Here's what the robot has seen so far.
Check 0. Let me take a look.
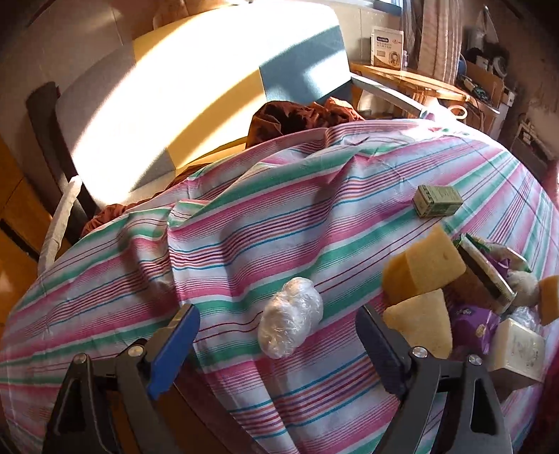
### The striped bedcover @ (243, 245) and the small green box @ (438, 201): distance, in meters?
0.246 metres

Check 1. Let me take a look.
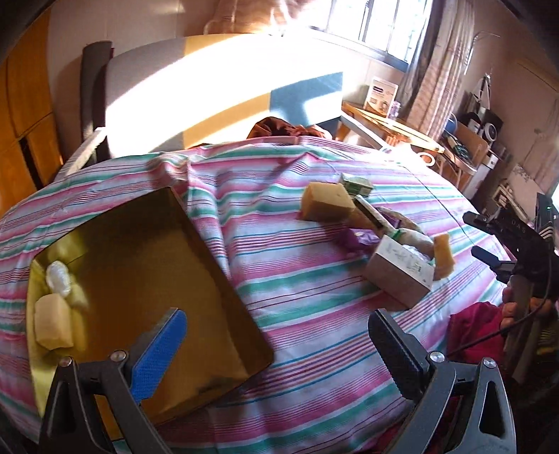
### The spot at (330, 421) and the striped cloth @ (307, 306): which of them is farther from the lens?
the striped cloth @ (307, 306)

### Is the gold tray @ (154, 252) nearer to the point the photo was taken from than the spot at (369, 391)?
no

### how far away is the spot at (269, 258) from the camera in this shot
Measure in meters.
0.288 metres

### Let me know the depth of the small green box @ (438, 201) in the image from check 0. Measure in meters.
0.219 metres

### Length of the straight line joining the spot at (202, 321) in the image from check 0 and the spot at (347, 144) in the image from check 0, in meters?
0.296 metres

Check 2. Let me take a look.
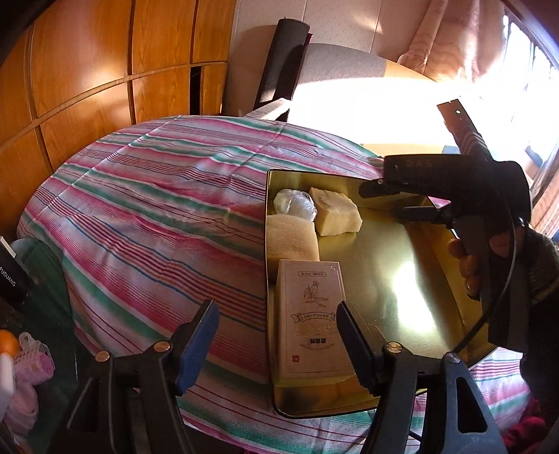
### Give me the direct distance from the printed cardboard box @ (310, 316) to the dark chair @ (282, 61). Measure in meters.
1.153 metres

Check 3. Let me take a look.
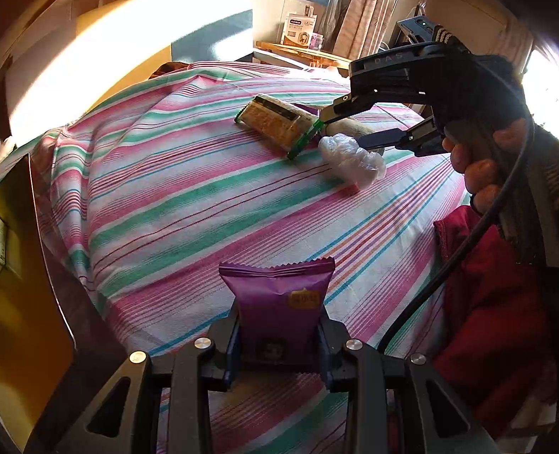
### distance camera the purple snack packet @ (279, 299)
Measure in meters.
0.088 metres

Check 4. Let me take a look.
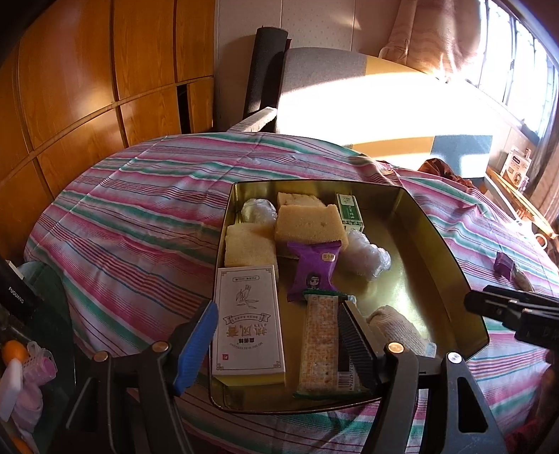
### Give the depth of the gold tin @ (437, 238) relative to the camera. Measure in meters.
0.239 metres

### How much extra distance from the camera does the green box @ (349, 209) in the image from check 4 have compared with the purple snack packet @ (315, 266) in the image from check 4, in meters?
0.088 metres

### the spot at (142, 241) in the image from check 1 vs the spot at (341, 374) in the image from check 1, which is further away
the spot at (142, 241) in the image from check 1

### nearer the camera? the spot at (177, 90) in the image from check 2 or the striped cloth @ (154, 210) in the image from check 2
the striped cloth @ (154, 210) in the image from check 2

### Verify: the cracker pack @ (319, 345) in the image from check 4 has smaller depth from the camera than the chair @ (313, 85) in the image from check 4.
yes

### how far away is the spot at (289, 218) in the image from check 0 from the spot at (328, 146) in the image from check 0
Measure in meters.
0.145 metres

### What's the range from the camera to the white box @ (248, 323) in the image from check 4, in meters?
0.148 metres

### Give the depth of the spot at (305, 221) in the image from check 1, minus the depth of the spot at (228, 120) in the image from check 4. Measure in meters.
-0.909 metres

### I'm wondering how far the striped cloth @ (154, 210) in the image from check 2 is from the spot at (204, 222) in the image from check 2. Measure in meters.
0.086 metres

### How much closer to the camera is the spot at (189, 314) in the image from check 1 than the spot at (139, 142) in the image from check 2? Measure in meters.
0.216 metres

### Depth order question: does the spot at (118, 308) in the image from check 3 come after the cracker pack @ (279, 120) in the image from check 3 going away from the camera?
no

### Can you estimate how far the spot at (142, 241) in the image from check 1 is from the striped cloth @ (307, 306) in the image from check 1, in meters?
0.248 metres

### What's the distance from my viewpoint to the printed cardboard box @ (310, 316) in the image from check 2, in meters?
0.143 metres

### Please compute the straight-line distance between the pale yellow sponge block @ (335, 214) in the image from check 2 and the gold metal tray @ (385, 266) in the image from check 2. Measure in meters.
0.096 metres

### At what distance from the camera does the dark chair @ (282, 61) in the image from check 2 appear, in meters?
0.862 metres

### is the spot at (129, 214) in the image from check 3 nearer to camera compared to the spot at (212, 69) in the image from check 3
yes

